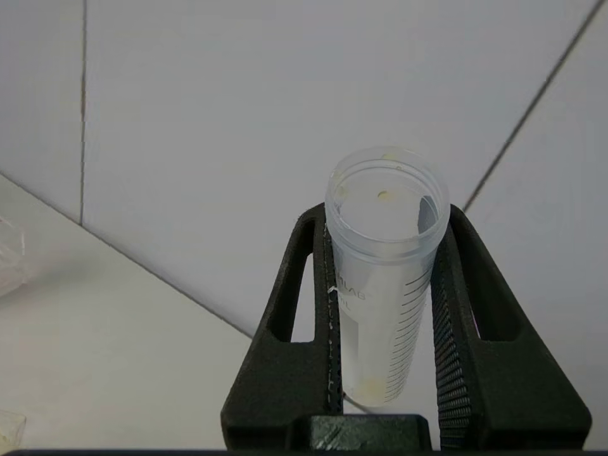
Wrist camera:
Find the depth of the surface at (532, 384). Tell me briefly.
The surface at (532, 384) lies at roughly 0.089 m from the camera.
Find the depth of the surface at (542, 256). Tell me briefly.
The surface at (542, 256) lies at roughly 0.311 m from the camera.
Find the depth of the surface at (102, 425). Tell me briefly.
The surface at (102, 425) lies at roughly 0.376 m from the camera.
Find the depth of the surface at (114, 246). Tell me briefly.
The surface at (114, 246) lies at roughly 0.554 m from the camera.
